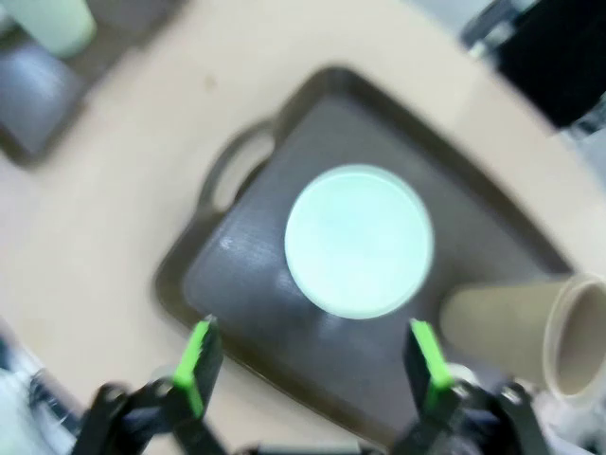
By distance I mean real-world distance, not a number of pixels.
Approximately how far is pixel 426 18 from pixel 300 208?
0.31m

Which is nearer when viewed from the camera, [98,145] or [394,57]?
[98,145]

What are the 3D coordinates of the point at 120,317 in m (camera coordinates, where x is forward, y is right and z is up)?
(0.282, -0.174, -0.075)

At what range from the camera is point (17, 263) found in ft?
0.89

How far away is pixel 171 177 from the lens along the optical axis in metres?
0.30

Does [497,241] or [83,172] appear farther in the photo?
[497,241]

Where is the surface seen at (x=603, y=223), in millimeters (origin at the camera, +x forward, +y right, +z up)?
(358, 422, 18)

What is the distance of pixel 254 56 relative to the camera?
0.32 meters

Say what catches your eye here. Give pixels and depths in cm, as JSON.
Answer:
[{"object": "tan-brown cup", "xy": [530, 332], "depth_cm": 17.3}, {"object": "bowl", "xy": [359, 241], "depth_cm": 25.7}]

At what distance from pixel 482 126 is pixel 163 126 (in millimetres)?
341

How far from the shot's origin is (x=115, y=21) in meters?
0.30

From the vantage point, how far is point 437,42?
349mm

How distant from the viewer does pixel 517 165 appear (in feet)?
1.13

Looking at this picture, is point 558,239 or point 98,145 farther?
point 558,239

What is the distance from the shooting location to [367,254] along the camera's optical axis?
25.7 centimetres

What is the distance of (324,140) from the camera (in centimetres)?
31.4

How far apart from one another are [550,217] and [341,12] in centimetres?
34.7

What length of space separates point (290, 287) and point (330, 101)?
18.2 cm
